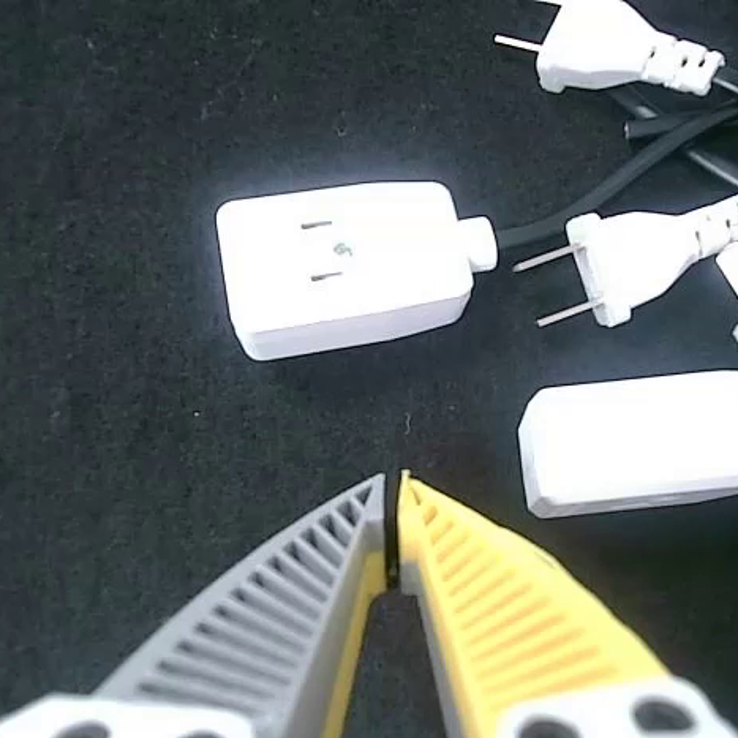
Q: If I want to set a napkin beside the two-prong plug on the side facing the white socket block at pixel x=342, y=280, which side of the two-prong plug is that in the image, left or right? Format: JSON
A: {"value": "left"}
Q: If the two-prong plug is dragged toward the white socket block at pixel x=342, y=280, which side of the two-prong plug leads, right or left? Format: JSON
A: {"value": "left"}
